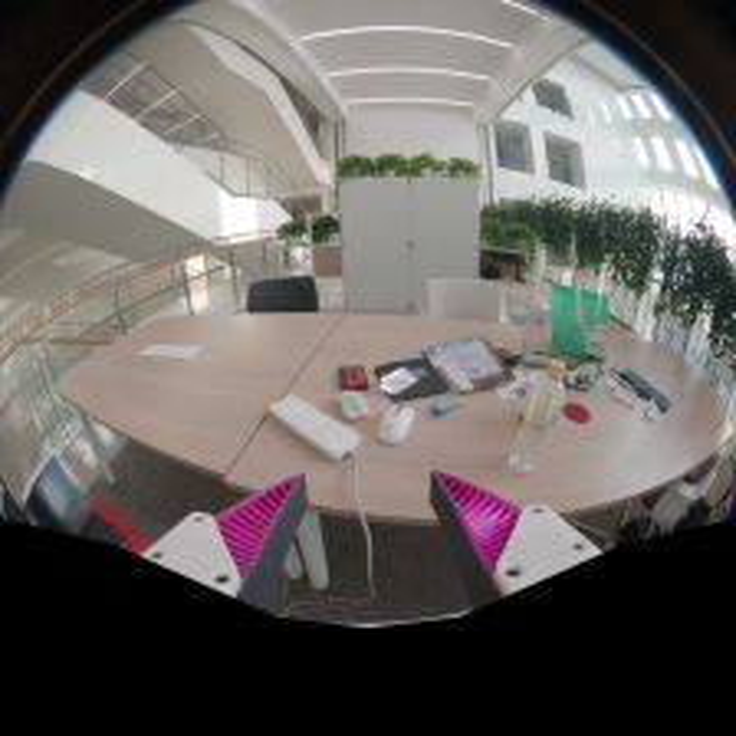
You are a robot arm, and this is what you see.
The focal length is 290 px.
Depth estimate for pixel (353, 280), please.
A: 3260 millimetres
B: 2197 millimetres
A
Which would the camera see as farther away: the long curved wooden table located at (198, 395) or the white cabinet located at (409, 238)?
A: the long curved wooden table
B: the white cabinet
B
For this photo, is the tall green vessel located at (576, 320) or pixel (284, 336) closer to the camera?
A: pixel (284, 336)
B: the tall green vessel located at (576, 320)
B
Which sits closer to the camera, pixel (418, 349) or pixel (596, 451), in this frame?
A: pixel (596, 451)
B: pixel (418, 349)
A
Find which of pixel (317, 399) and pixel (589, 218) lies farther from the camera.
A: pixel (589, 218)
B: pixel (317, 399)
A
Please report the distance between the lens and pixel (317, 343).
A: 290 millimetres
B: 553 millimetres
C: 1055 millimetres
C
